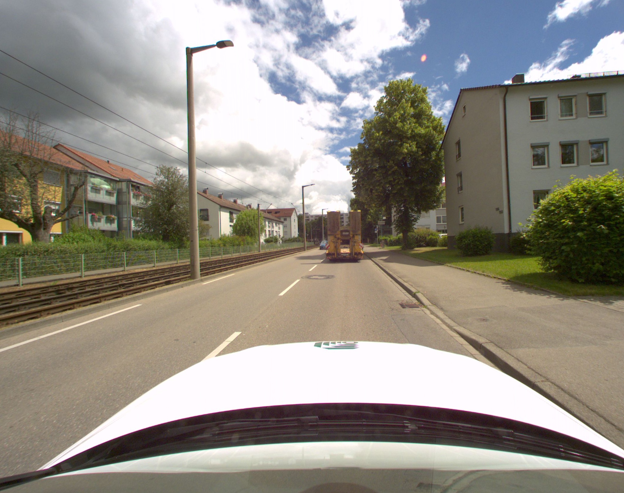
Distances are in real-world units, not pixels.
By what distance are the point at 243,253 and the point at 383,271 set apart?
25.5 metres

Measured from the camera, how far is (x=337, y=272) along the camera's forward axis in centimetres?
1238

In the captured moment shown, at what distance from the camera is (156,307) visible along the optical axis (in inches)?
259

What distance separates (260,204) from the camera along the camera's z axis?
41121 mm

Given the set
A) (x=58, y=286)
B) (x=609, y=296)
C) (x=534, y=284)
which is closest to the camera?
(x=609, y=296)

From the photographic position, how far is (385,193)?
28245 mm

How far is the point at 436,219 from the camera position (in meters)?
47.2

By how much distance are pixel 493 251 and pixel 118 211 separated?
33.7m

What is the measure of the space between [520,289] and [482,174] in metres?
13.2

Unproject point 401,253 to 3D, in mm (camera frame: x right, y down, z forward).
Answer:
(7837, 610, 23025)

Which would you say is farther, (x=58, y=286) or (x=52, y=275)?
(x=52, y=275)

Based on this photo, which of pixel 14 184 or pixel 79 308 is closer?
pixel 79 308

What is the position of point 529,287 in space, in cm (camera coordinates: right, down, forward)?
(547, 101, 639)

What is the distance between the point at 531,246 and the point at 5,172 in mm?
24408

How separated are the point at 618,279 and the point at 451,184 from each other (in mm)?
18106

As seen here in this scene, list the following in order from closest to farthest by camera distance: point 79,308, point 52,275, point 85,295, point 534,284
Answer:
1. point 534,284
2. point 79,308
3. point 85,295
4. point 52,275

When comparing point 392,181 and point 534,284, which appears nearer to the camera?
point 534,284

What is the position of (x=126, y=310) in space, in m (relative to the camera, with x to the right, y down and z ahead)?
(-4.02, 1.37, 6.30)

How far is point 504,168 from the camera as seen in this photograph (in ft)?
46.8

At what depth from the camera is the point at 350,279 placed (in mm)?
10275

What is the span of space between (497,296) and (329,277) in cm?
615

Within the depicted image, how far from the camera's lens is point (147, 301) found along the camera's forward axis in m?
7.31

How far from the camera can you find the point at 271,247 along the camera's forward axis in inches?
1858
